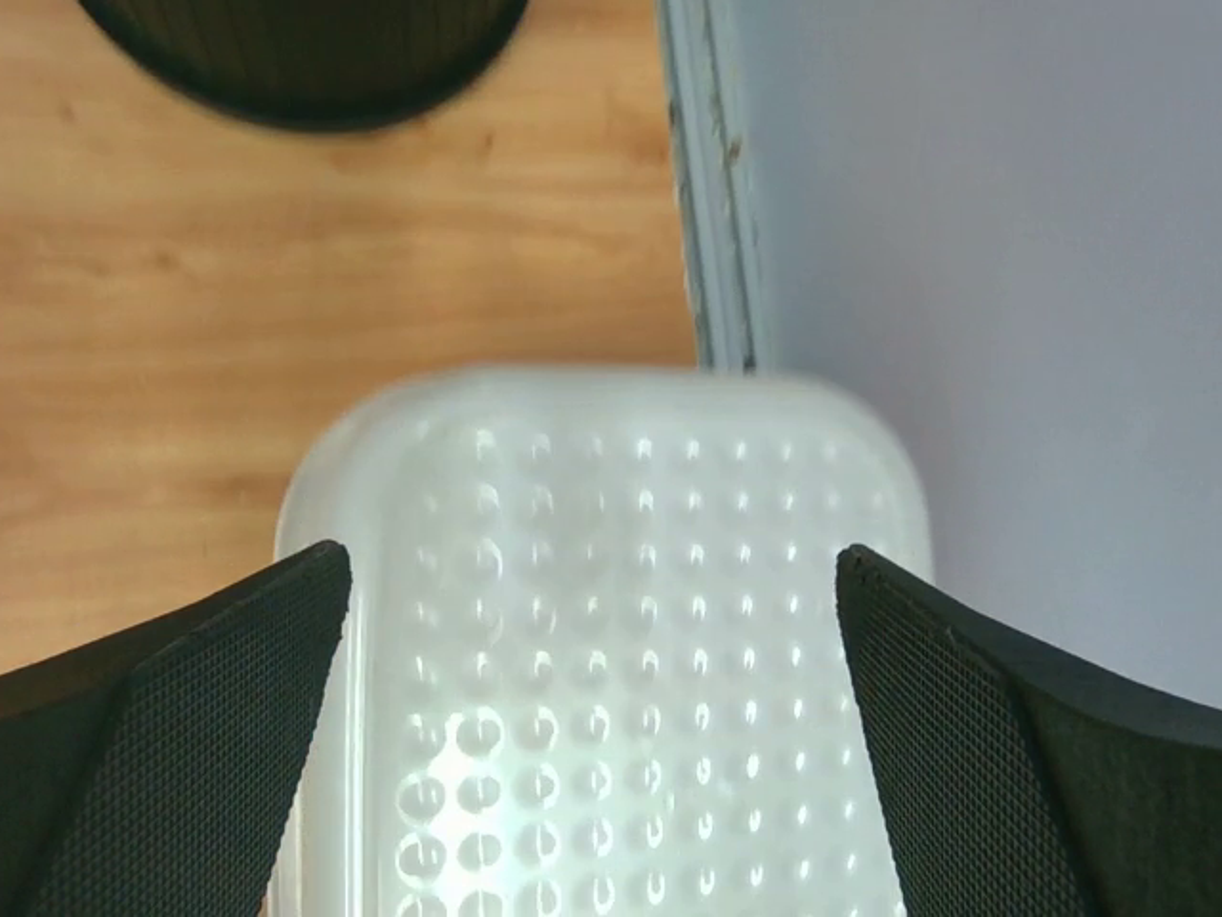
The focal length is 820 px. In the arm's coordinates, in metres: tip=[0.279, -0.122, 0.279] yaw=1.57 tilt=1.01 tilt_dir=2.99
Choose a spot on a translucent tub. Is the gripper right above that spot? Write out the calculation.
Translucent tub: at (602, 574)
Where the gripper would land: (513, 561)
Offset right in the image ≈ 0.030 m
Offset up in the image ≈ -0.004 m
Image right, in the arm's axes = (cos(yaw), sin(yaw)) = (cos(1.57), sin(1.57)) = (0.001, 1.000)
Image up, in the arm's axes = (-sin(yaw), cos(yaw)) = (-1.000, 0.001)
Move = offset right × image right + offset up × image up = 0.030 × (0.001, 1.000) + (-0.004) × (-1.000, 0.001) = (0.004, 0.030) m
New position = tip + move = (0.279, -0.122) + (0.004, 0.030) = (0.283, -0.092) m
Distance to move = √(0.004² + 0.030²) = 0.030 m
Lined up (within 0.02 m)? 0.030 ≥ 0.02, so no
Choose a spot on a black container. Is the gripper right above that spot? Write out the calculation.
Black container: at (310, 48)
Where the gripper would land: (513, 561)
Offset right in the image ≈ -0.086 m
Offset up in the image ≈ 0.225 m
Image right, in the arm's axes = (cos(yaw), sin(yaw)) = (cos(1.57), sin(1.57)) = (0.001, 1.000)
Image up, in the arm's axes = (-sin(yaw), cos(yaw)) = (-1.000, 0.001)
Move = offset right × image right + offset up × image up = -0.086 × (0.001, 1.000) + 0.225 × (-1.000, 0.001) = (-0.225, -0.086) m
New position = tip + move = (0.279, -0.122) + (-0.225, -0.086) = (0.054, -0.208) m
Distance to move = √((-0.225)² + (-0.086)²) = 0.241 m
Lined up (within 0.02 m)? 0.241 ≥ 0.02, so no
